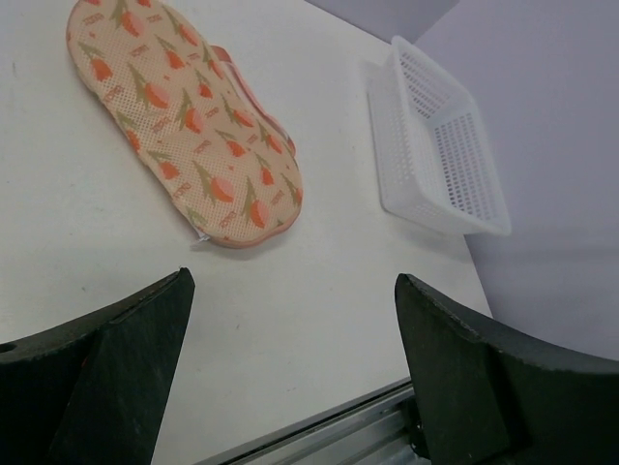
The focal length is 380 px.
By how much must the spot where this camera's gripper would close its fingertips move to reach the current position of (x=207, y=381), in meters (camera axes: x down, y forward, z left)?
(0.122, 0.210, 0.090)

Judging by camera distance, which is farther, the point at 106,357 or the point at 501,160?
the point at 501,160

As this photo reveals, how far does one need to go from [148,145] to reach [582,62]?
724 mm

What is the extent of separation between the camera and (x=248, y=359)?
392 mm

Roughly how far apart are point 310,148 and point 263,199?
19.1 centimetres

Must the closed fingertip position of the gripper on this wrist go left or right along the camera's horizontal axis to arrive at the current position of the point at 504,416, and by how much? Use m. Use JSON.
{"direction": "right", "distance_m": 0.041}

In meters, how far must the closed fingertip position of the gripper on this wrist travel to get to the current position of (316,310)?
0.33

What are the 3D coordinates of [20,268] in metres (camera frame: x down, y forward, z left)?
(0.027, 0.301, 0.231)

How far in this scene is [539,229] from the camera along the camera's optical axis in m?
0.71

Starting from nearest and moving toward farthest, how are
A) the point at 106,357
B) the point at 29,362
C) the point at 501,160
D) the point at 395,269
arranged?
1. the point at 29,362
2. the point at 106,357
3. the point at 395,269
4. the point at 501,160

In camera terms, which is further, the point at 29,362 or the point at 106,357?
the point at 106,357

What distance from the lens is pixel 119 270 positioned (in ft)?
1.14

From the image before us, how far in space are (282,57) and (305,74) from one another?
1.79 inches

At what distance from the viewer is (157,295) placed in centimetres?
11.5

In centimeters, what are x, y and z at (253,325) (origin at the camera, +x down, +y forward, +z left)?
(9.8, 41.0, 5.9)

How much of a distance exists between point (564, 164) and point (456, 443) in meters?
0.75

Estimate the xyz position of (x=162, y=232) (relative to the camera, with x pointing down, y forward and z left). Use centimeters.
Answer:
(-0.3, 38.4, 14.9)

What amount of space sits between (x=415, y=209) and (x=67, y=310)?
474 millimetres

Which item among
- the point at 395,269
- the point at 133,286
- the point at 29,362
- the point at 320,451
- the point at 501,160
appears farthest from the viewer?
the point at 501,160

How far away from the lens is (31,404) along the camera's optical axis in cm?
6.4

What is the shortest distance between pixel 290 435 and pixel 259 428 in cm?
3.8

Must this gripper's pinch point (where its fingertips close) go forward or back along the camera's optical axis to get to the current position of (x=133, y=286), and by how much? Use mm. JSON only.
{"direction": "forward", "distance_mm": 200}

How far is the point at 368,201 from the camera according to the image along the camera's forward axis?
2.007ft

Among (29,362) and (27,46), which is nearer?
(29,362)

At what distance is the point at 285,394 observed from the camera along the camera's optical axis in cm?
40.4

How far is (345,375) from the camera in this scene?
46.1 centimetres

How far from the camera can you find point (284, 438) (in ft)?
1.27
